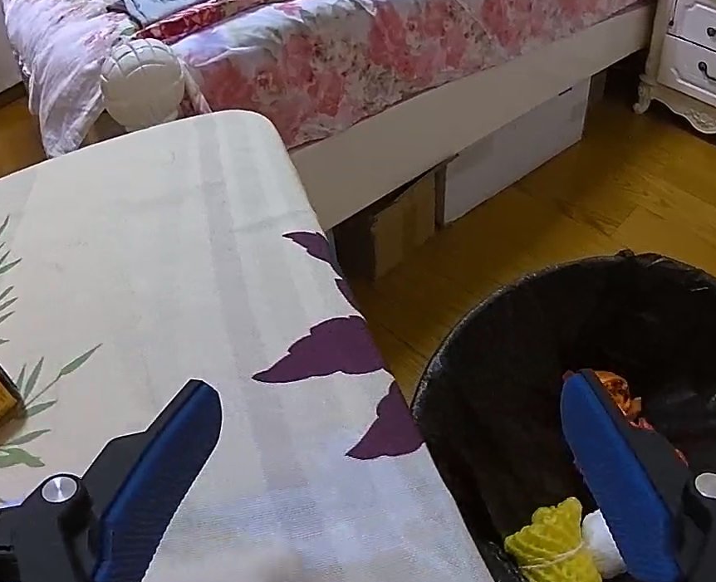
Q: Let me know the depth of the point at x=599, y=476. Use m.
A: 0.090 meters
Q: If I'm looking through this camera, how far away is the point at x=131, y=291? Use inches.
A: 8.4 inches
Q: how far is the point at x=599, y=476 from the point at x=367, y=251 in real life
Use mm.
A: 920 millimeters
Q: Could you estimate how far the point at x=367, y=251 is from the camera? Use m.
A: 1.002 meters
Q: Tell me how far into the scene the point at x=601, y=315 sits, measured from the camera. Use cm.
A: 31.7 centimeters
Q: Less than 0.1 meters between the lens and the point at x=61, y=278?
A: no
